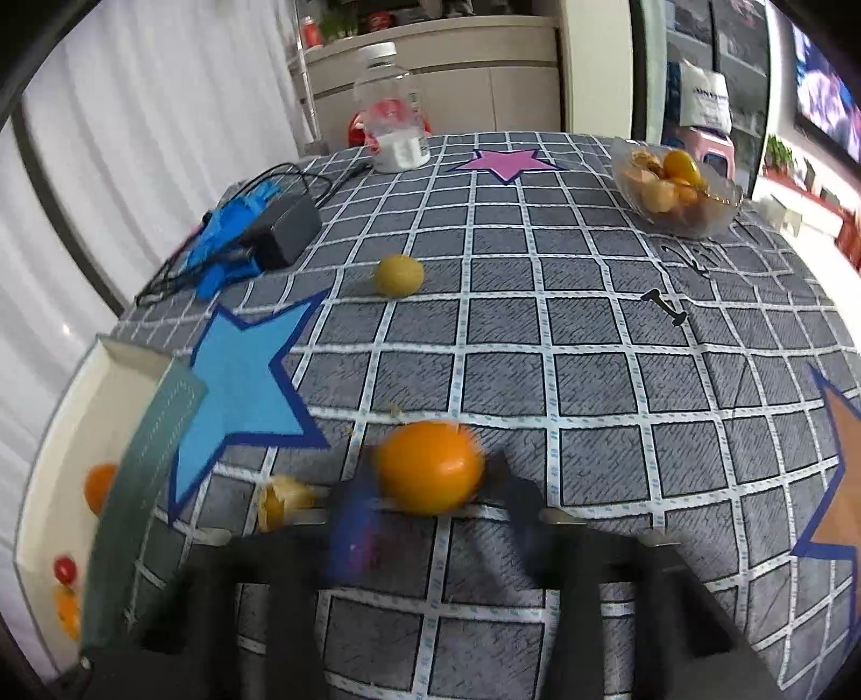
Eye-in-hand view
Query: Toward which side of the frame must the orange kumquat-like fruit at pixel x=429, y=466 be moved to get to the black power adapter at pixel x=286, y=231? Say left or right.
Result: Left.
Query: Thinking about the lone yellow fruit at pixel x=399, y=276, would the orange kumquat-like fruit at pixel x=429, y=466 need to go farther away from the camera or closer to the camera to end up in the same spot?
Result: Farther.
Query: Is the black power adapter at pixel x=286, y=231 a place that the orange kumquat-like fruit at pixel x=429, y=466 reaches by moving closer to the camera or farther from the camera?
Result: Farther.
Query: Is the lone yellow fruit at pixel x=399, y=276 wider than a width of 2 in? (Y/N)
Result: N.
